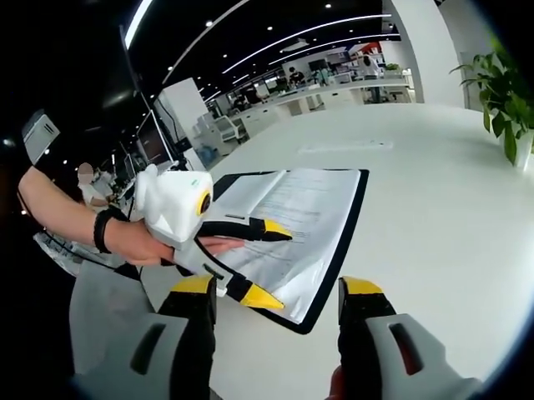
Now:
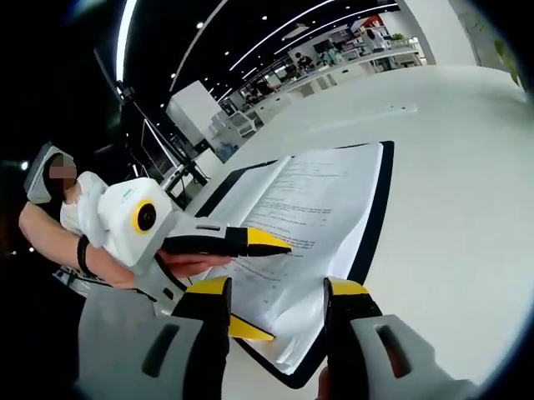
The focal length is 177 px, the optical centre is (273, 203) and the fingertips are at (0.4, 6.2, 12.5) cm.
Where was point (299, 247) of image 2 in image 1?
[298, 236]
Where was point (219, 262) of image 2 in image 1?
[236, 245]
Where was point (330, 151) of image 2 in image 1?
[320, 171]
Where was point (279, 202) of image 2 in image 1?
[280, 205]
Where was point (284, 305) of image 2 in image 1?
[291, 276]
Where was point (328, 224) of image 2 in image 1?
[319, 223]
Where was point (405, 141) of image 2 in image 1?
[380, 171]
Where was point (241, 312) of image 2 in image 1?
[257, 281]
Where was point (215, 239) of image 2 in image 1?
[241, 225]
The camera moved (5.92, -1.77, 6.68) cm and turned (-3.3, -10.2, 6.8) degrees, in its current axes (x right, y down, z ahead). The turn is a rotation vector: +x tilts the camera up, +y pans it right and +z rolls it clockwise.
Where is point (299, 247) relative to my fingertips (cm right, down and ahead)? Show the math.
In image 1: (298, 236)
Lens distortion: small
Without the rotation = (298, 236) rotated by (3.3, 10.2, -6.8) degrees = (334, 222)
Parallax in x = 334 - 299 = 35 px
Pixels from centre = 334 - 273 = 61 px
Depth = (focal length * move right - pixels from centre * move ahead) / parallax = (177 * 5.92 - 61 * 6.68) / 35 = (1047.84 - 407.48) / 35 = 640.36 / 35 = 18.3 cm
Right of the camera = (x - centre x) * depth / focal length = (299 - 273) * 18.3 / 177 = 2.7 cm
Down from the camera = (y - centre y) * depth / focal length = (247 - 203) * 18.3 / 177 = 4.5 cm
Offset = (right, down, depth) - fingertips = (2.7, 4.5, 18.3) - (0.4, 6.2, 12.5) = (2.3, -1.7, 5.8) cm
Between the fingers? no
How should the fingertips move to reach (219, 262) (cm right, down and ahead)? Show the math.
In image 1: (236, 245)
Lens distortion: small
Without the rotation = (236, 245) rotated by (3.3, 10.2, -6.8) degrees = (273, 236)
Parallax in x = 273 - 219 = 54 px
Pixels from centre = 273 - 273 = 0 px
Depth = (focal length * move right - pixels from centre * move ahead) / parallax = (177 * 5.92 - 0 * 6.68) / 54 = (1047.84 - 0) / 54 = 1047.84 / 54 = 19.4 cm
Right of the camera ≈ -6.4 cm
Down from the camera ≈ 7.0 cm
Offset = (right, down, depth) - fingertips = (-6.4, 7.0, 19.4) - (0.4, 6.2, 12.5) = (-6.8, 0.8, 6.9) cm
Between the fingers? no
